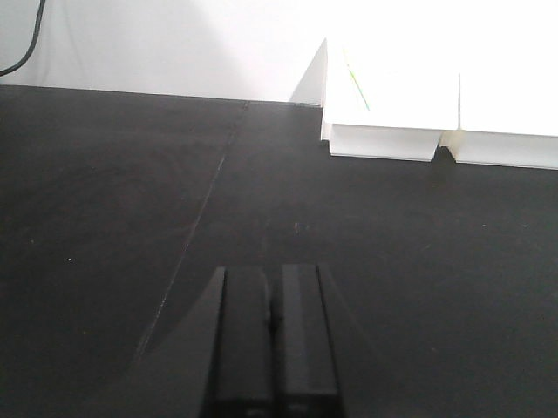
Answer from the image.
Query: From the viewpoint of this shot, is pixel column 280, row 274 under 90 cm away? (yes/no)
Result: yes
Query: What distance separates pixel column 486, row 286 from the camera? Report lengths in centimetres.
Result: 35.7 cm
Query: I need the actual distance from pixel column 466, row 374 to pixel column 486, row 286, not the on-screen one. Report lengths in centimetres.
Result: 9.6 cm
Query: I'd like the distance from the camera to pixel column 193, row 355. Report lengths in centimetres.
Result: 7.7 cm
